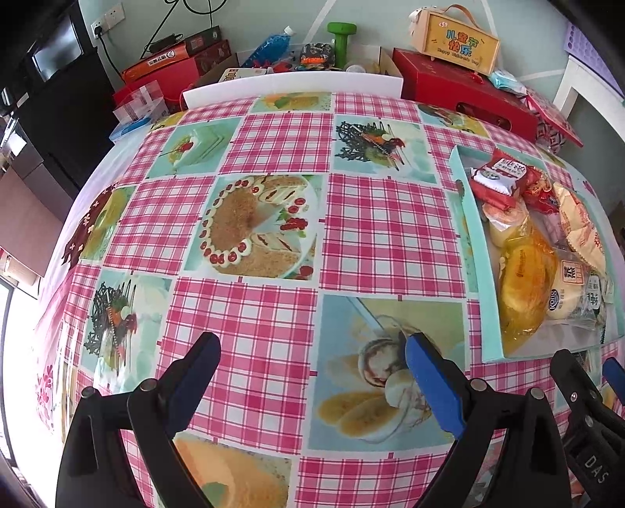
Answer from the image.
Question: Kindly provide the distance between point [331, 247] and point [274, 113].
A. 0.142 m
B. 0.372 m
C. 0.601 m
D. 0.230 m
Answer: D. 0.230 m

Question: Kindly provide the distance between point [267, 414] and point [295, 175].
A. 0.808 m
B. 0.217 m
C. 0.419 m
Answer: B. 0.217 m

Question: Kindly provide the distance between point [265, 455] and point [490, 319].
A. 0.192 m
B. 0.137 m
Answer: A. 0.192 m

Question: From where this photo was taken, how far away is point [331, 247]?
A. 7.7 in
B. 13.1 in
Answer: A. 7.7 in

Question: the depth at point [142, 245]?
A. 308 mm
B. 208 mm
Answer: B. 208 mm

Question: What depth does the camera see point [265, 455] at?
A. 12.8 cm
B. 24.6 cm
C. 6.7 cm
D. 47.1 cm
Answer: A. 12.8 cm

